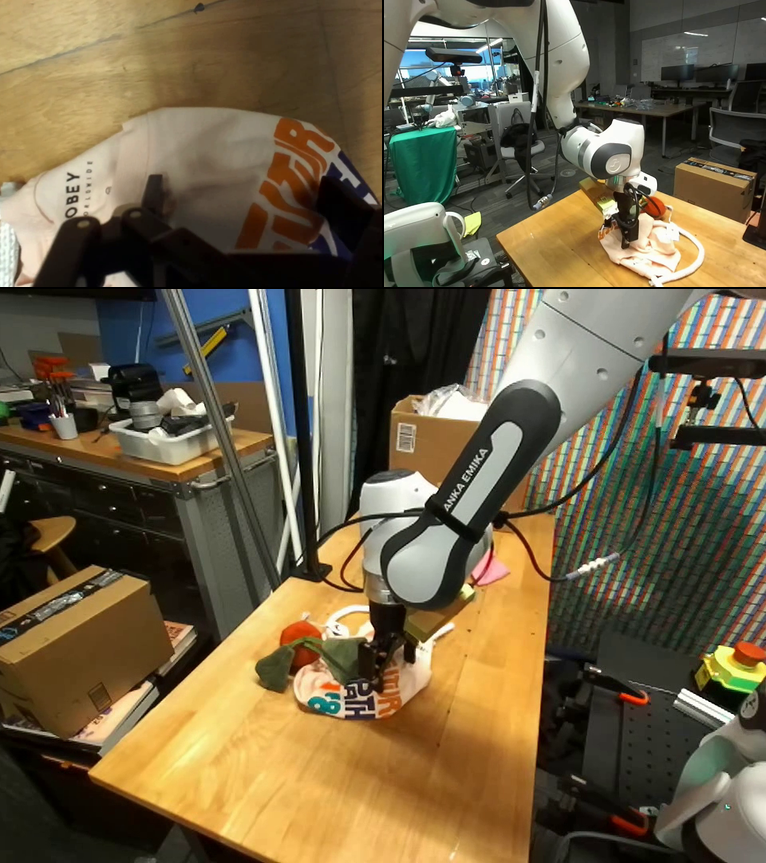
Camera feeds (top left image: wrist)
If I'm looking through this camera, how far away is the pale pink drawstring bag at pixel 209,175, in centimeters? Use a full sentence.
Along the camera's viewing axis, the pale pink drawstring bag at pixel 209,175 is 15.4 centimeters out.
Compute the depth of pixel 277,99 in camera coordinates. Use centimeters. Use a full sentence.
The z-distance from the camera to pixel 277,99 is 18.6 centimeters.
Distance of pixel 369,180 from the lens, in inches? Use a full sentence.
Pixel 369,180 appears at a camera distance of 8.0 inches.
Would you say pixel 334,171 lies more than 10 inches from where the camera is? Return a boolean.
False
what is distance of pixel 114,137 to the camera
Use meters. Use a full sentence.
The camera is separated from pixel 114,137 by 0.177 meters.
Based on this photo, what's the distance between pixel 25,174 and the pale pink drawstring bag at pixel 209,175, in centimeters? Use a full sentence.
The Euclidean distance from pixel 25,174 to the pale pink drawstring bag at pixel 209,175 measures 12.1 centimeters.
